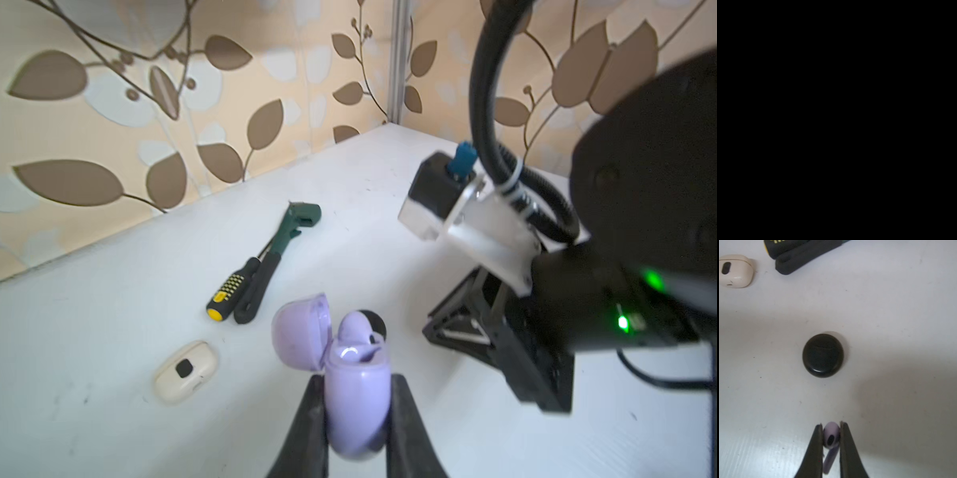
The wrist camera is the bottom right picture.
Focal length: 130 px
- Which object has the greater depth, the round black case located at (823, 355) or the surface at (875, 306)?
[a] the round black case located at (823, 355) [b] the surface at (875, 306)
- b
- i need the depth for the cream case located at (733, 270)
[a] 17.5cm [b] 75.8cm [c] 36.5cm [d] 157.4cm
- a
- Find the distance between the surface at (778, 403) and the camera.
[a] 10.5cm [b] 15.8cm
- b
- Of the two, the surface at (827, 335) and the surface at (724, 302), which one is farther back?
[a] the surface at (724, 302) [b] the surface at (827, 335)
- a
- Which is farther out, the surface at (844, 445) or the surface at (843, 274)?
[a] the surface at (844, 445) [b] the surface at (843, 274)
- b
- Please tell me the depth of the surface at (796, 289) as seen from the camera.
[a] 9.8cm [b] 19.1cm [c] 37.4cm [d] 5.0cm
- b
